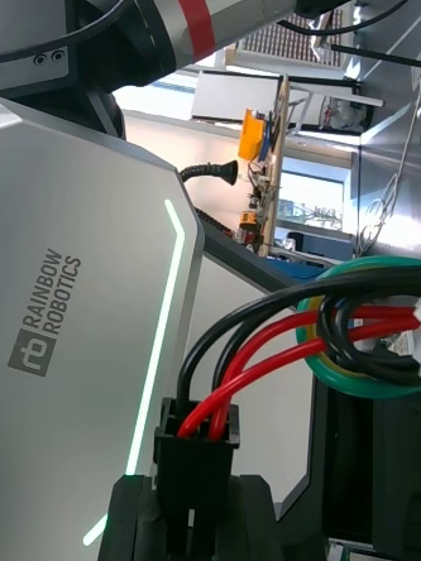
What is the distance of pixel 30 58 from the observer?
0.306 metres

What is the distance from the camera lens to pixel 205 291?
0.271 m

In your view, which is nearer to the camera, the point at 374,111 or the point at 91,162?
the point at 91,162

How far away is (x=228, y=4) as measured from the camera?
0.354 metres

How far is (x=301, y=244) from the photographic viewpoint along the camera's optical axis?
3203mm

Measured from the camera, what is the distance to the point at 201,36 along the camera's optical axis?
365 millimetres

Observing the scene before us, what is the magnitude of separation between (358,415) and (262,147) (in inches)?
122.68

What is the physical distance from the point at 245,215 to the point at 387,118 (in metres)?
1.062

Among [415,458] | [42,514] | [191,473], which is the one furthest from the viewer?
[415,458]

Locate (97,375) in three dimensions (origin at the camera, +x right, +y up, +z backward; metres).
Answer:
(-0.049, -0.042, -0.220)

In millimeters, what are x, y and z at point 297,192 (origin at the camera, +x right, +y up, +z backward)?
(643, 653, -3660)

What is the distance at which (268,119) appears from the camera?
3.344 meters

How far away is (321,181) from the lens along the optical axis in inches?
145.94

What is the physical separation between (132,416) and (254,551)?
15.0 centimetres

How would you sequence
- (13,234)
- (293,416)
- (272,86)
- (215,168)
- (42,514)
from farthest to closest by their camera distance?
(272,86), (215,168), (293,416), (13,234), (42,514)

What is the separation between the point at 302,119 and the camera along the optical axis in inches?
137.78

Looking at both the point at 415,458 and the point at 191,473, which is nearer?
the point at 191,473

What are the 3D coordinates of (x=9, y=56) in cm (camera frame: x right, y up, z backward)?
(-10.7, 12.0, -25.4)

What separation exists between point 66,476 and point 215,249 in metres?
0.148

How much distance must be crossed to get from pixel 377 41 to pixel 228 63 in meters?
1.059

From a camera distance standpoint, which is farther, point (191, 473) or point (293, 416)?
point (293, 416)

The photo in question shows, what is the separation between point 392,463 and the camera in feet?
1.104

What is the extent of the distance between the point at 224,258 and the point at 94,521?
0.154 m
